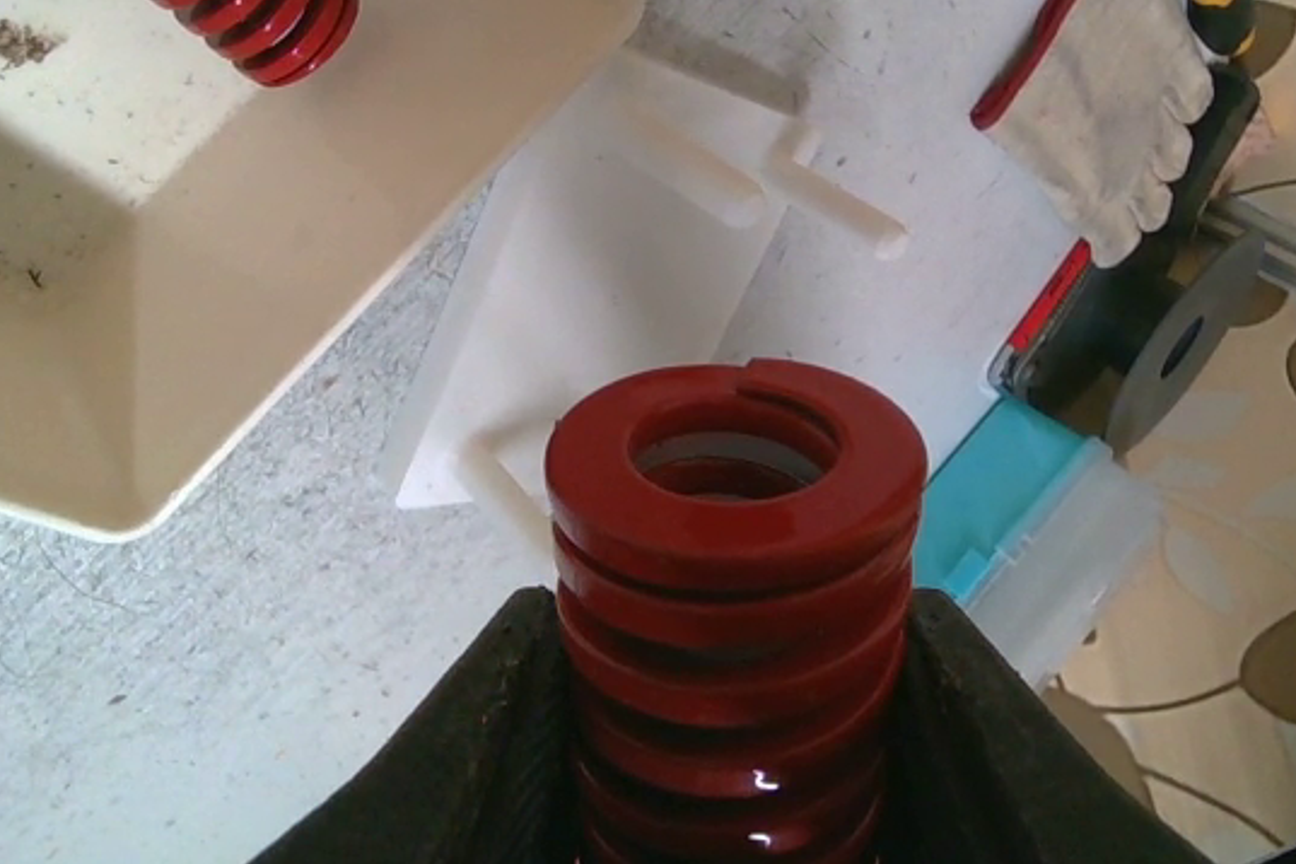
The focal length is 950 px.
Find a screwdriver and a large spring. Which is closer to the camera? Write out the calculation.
Screwdriver: pixel (1219, 8), depth ~ 52.8 cm
Large spring: pixel (727, 529), depth ~ 7.0 cm
Depths: 7.0 < 52.8
Answer: large spring
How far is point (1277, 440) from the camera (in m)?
0.741
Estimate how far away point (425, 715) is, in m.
0.064
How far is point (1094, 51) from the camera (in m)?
0.466
